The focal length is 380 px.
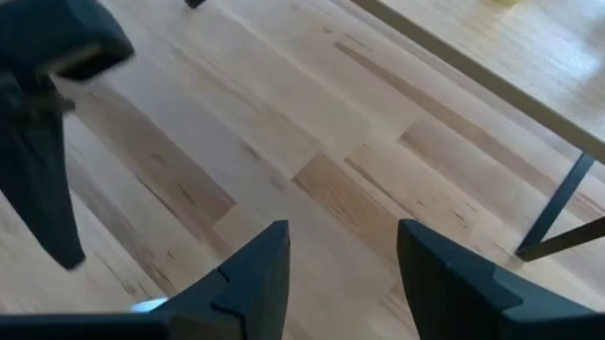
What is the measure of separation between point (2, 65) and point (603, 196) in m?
0.411

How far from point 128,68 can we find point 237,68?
4.25 inches

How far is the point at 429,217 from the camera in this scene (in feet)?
0.994

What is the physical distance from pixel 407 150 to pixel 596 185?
0.162m

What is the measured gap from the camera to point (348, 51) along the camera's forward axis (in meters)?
0.375

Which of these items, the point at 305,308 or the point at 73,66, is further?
the point at 305,308

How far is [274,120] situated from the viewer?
1.132 ft

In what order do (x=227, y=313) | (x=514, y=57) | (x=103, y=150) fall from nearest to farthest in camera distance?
(x=227, y=313) → (x=514, y=57) → (x=103, y=150)

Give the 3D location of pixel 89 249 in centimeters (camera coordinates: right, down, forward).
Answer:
(-17.0, 6.3, 30.2)

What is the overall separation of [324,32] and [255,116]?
12.0 centimetres

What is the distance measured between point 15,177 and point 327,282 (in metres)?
0.205

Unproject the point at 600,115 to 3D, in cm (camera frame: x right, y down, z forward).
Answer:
(14.0, -2.6, 17.0)

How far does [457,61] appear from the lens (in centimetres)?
19.3

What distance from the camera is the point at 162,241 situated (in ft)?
0.992

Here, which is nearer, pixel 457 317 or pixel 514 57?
pixel 457 317

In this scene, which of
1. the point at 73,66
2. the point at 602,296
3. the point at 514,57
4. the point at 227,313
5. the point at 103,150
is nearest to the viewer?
the point at 227,313

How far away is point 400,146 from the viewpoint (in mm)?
330

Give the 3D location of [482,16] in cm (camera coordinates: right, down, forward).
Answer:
(9.7, -8.2, 19.7)

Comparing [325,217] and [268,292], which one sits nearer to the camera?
[268,292]

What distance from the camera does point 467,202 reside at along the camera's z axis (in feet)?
1.006

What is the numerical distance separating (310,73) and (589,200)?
26.9 cm

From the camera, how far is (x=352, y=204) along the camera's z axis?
0.310 m

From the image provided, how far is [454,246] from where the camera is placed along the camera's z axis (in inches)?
3.31
